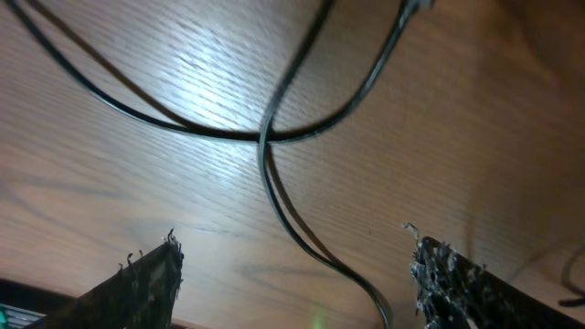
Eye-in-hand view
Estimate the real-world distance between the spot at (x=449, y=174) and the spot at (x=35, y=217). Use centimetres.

29.7 centimetres

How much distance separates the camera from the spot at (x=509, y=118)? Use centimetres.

14.4 centimetres

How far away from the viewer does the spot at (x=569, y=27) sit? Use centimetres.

11.7 centimetres

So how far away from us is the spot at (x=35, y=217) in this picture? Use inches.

9.0 inches

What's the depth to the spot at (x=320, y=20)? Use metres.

0.123 metres

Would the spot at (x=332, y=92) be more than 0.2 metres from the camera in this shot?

no

